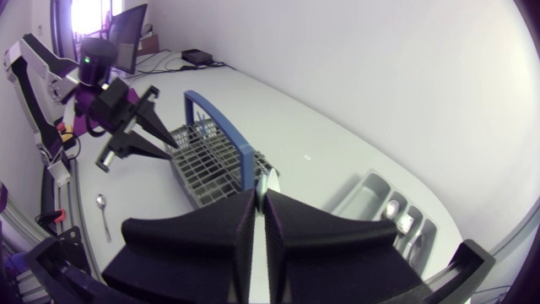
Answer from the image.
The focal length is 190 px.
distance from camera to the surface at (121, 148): 0.22 metres
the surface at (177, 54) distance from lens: 1.26 metres
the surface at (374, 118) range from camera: 0.61 metres
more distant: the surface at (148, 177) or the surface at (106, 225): The surface at (148, 177)
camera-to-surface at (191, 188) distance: 0.28 metres
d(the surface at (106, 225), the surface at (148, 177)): 0.17 metres
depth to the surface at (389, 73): 0.51 metres
